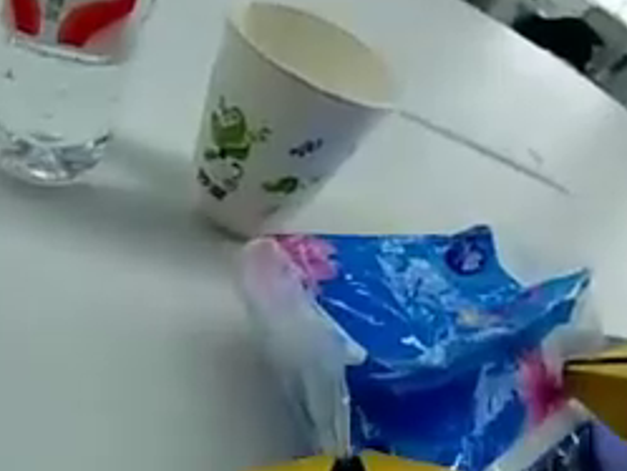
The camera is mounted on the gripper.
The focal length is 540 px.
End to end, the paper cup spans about 0.09m.
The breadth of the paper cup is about 0.06m.
